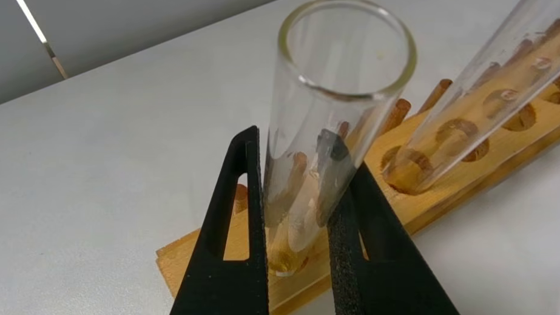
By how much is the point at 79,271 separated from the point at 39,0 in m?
0.170

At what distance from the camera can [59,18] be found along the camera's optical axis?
9.92 inches

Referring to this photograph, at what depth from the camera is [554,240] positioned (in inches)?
9.55

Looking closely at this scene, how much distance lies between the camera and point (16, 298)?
0.204 m

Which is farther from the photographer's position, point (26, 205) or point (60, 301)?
point (26, 205)

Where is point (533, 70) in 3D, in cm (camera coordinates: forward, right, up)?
(9.5, 6.0, 2.1)

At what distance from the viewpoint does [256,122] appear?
0.890 feet

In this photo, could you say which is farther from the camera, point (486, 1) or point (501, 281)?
point (486, 1)

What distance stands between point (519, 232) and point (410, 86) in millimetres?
120

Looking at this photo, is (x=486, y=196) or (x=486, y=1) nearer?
(x=486, y=196)

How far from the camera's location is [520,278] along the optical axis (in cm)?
23.0

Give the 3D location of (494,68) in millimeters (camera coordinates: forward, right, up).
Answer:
(101, 54, 22)

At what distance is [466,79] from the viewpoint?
112 mm

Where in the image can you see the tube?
(332, 89)

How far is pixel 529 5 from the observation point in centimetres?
8.9

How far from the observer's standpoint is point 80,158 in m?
0.249

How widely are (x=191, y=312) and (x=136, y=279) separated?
161 mm

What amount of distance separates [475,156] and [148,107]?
206mm
